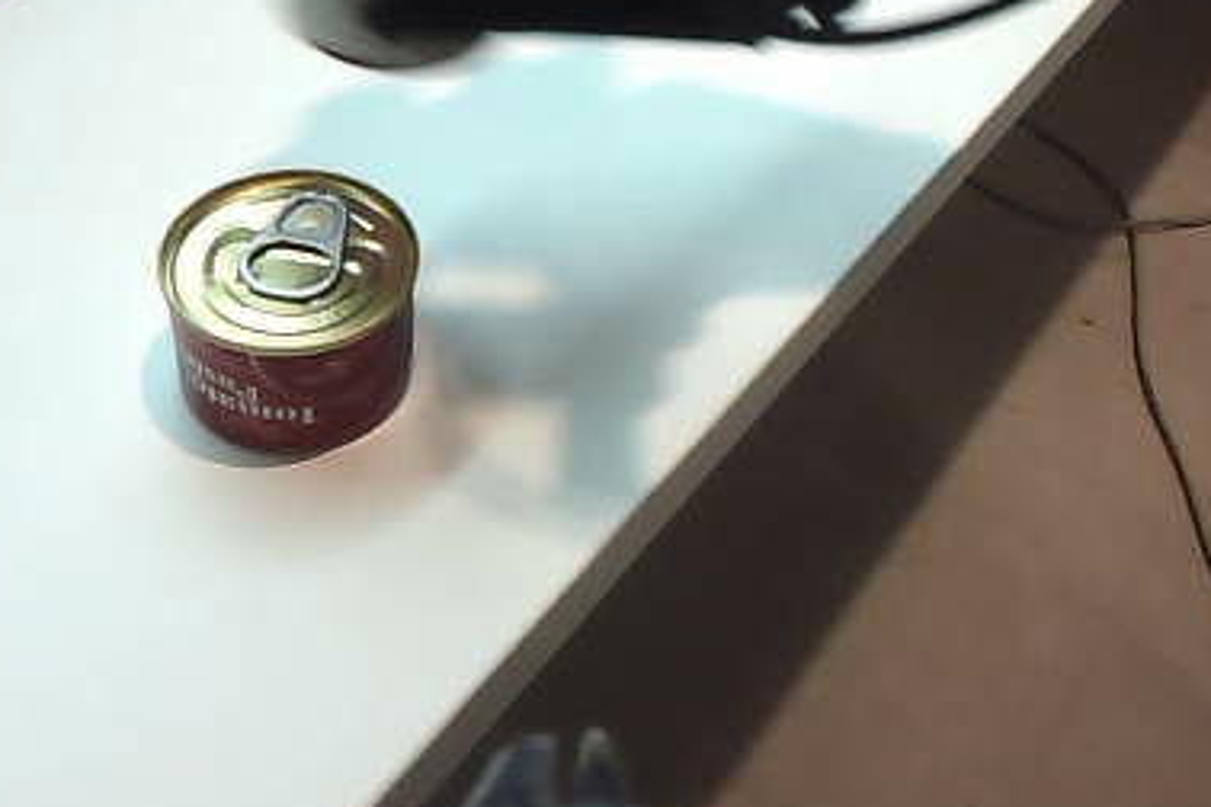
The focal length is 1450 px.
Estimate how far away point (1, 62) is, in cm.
39.6
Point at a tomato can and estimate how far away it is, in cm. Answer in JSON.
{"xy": [286, 270], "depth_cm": 31.1}
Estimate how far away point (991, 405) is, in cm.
124.7
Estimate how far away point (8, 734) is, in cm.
26.9
